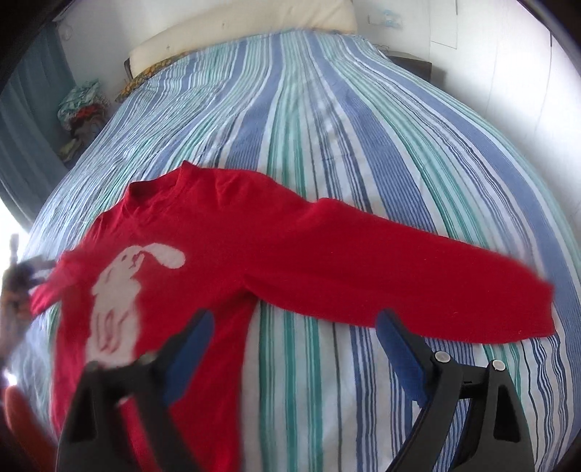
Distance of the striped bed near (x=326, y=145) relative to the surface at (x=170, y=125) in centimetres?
About 57.3 centimetres apart.
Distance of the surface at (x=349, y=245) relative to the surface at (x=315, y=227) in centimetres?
About 3.7 centimetres apart.
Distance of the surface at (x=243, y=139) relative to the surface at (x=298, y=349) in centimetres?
About 36.3 centimetres apart.
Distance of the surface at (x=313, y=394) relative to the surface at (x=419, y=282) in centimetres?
About 13.3 centimetres apart.
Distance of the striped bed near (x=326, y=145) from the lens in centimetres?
About 32.2 centimetres.
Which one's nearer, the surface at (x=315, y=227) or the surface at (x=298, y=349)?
Closer: the surface at (x=298, y=349)
